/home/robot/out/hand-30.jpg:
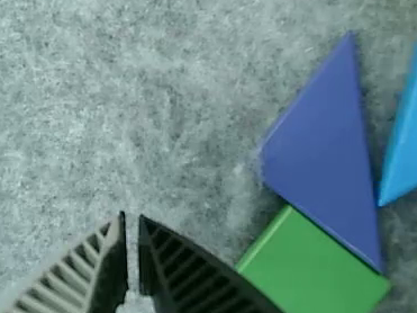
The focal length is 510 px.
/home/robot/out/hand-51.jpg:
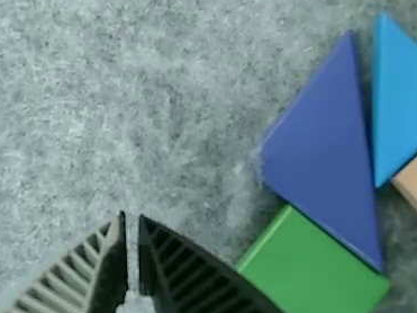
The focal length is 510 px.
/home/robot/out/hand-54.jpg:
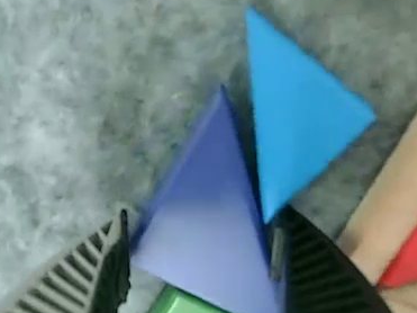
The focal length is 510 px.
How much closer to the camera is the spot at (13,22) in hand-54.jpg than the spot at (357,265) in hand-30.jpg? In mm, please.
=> 35 mm.
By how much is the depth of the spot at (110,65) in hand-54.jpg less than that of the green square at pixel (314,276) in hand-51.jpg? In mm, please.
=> 30 mm.
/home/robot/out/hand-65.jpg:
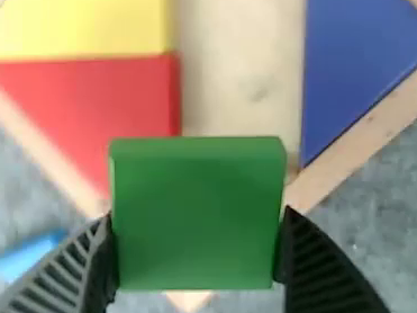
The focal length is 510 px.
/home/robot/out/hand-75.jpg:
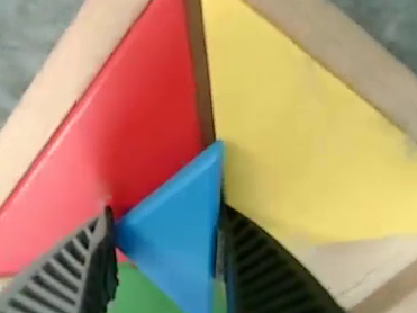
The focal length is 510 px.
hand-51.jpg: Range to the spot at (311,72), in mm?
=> About 149 mm.
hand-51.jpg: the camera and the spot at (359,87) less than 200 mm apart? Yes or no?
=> Yes.
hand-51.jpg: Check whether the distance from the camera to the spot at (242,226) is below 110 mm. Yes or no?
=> No.
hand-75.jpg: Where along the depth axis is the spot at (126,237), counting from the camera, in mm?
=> About 121 mm.
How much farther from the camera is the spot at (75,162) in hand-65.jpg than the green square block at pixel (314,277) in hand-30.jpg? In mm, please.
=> 27 mm.
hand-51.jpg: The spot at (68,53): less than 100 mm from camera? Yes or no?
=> No.
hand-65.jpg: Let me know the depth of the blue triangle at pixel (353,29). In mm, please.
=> About 135 mm.
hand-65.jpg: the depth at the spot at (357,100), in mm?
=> About 138 mm.
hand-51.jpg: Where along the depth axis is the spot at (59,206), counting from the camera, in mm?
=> About 153 mm.
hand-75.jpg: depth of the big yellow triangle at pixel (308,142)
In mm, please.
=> About 120 mm.
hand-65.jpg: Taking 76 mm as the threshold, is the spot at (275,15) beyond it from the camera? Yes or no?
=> Yes.
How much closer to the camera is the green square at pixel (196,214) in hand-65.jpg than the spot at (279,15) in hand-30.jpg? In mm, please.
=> 37 mm.
